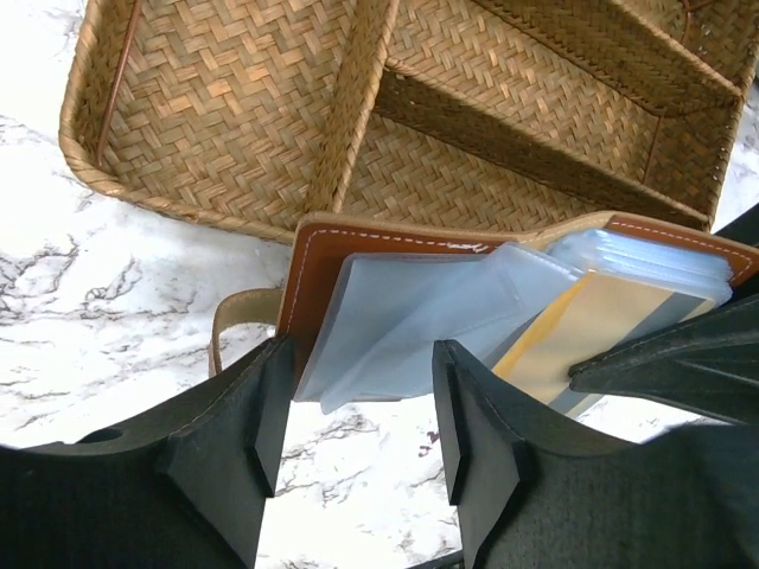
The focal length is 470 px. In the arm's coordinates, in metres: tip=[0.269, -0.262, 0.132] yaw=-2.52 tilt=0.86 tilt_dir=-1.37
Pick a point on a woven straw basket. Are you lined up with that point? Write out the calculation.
Woven straw basket: at (235, 115)
Where the gripper would land if lowered straight down: (362, 349)
Gap right in the image ≈ -0.021 m
Gap up in the image ≈ 0.096 m
Image right, in the arm's axes = (cos(yaw), sin(yaw)) = (cos(-2.52), sin(-2.52)) = (-0.813, -0.582)
Image up, in the arm's axes = (-sin(yaw), cos(yaw)) = (0.582, -0.813)
Move = gap right × image right + gap up × image up = -0.021 × (-0.813, -0.582) + 0.096 × (0.582, -0.813) = (0.073, -0.066) m
Goal = tip + move = (0.269, -0.262) + (0.073, -0.066) = (0.342, -0.328) m
Length of the move = √(0.073² + (-0.066)²) = 0.098 m
Lined up (within 0.02 m)? 0.098 ≥ 0.02, so no
